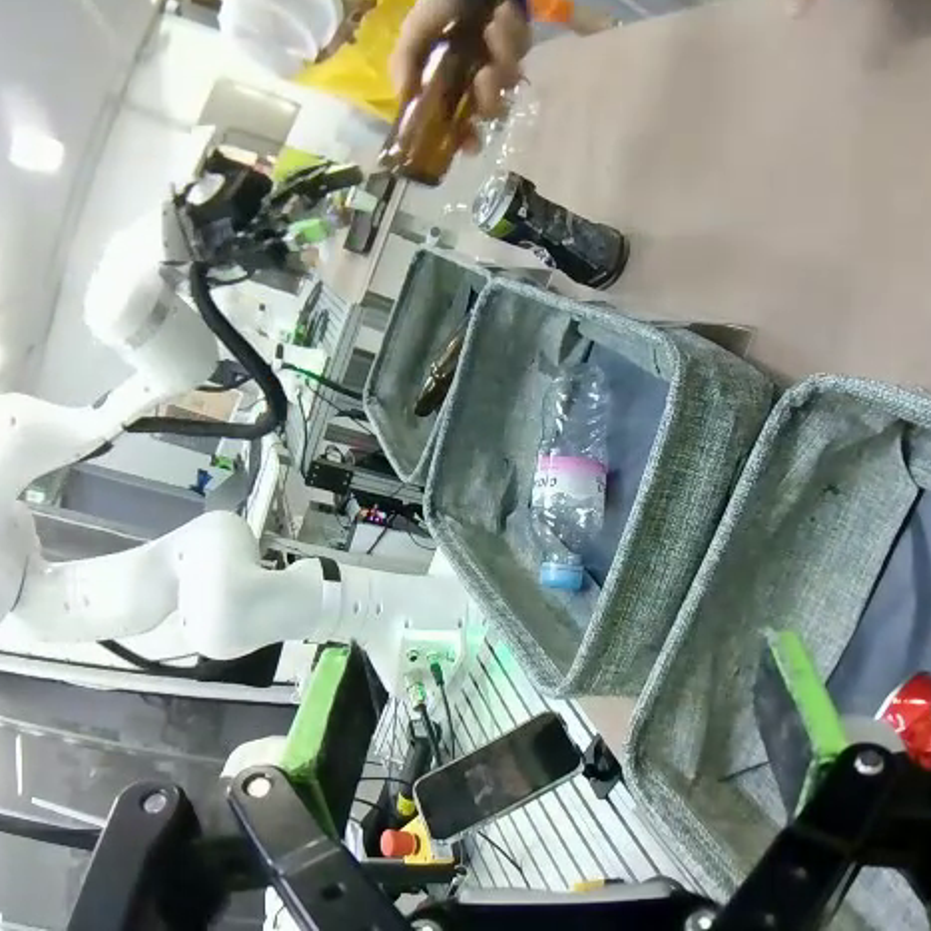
Work out how far the dark can at (x=589, y=252) is from the camera's viewpoint.
Answer:
59.7 centimeters, roughly.
What's your best estimate of how long the dark can at (x=589, y=252) is?
Answer:
Approximately 14.1 centimeters.
